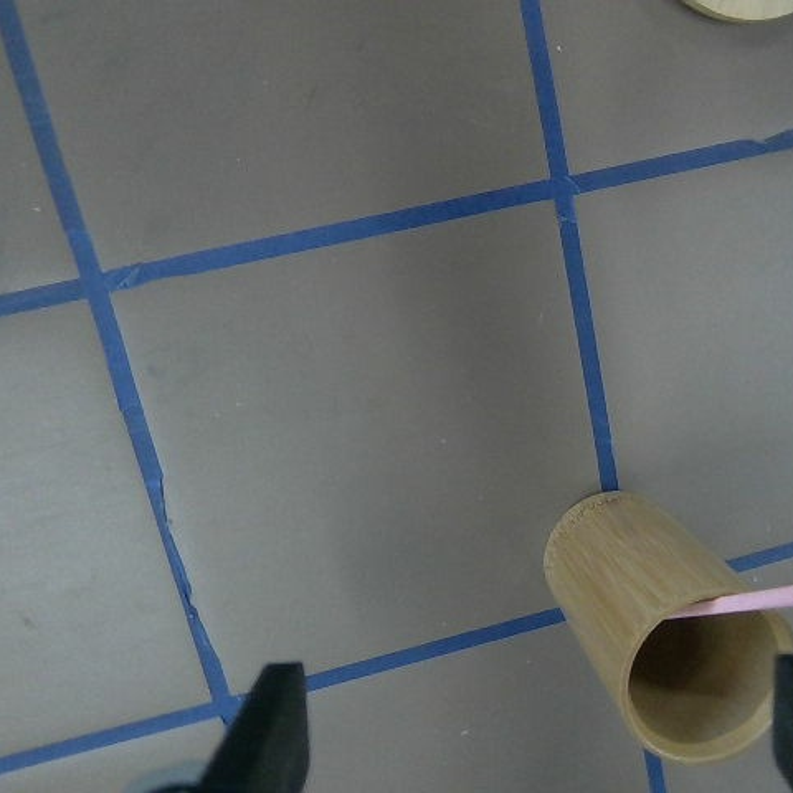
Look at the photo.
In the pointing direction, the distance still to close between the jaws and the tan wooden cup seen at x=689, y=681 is 0.210 m.
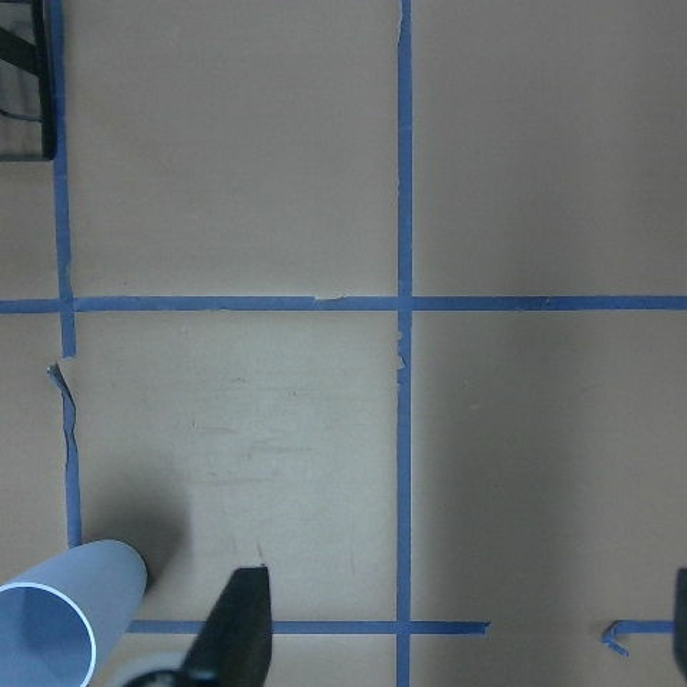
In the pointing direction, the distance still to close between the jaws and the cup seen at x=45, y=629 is 0.264 m.
